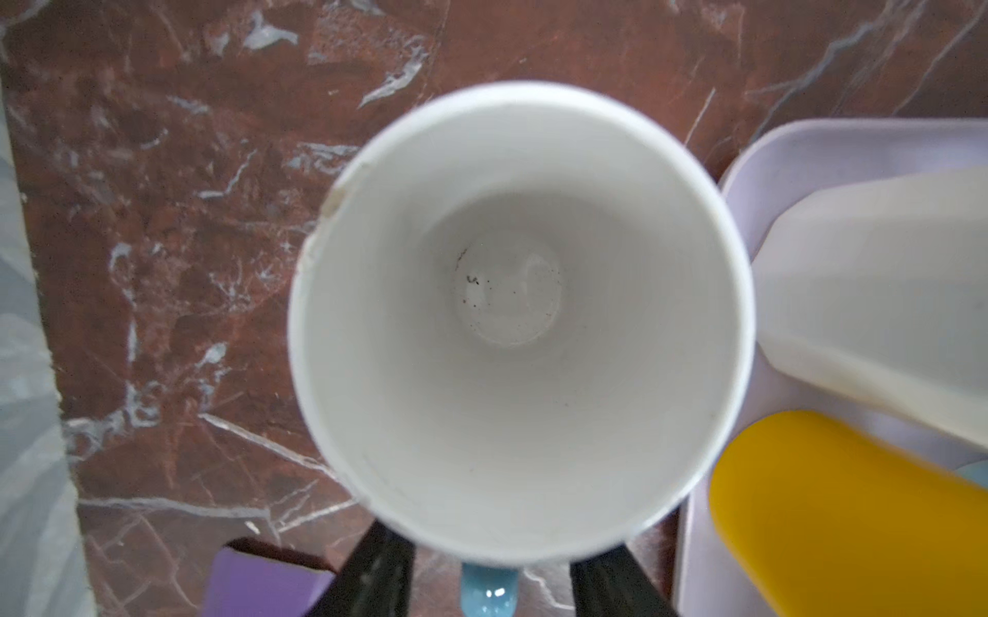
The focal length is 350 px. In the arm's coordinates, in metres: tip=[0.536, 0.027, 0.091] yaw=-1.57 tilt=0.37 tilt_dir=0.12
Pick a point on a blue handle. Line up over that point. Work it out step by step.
Blue handle: pixel (490, 590)
Going straight down, the gripper lands at: (496, 399)
Gap right in the image ≈ 0.000 m
Gap up in the image ≈ -0.014 m
Image right, in the arm's axes = (cos(yaw), sin(yaw)) = (cos(-1.57), sin(-1.57)) = (0.001, -1.000)
Image up, in the arm's axes = (-sin(yaw), cos(yaw)) = (1.000, 0.001)
Move = gap right * image right + gap up * image up = 0.000 * (0.001, -1.000) + (-0.014) * (1.000, 0.001) = (-0.014, 0.000) m
Goal = tip + move = (0.536, 0.027) + (-0.014, 0.000) = (0.522, 0.027) m
Length of the move = sqrt((-0.014)^2 + 0.000^2) = 0.014 m
Lined up already (within 0.02 m)? 0.014 < 0.02, so yes
